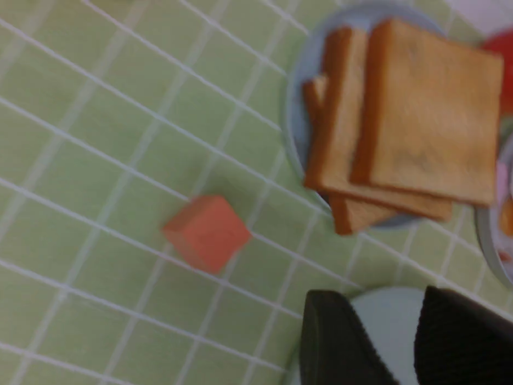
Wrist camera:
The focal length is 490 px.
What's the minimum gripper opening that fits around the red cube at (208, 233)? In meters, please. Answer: about 0.047 m
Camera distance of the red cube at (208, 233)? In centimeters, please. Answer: about 29.5 cm
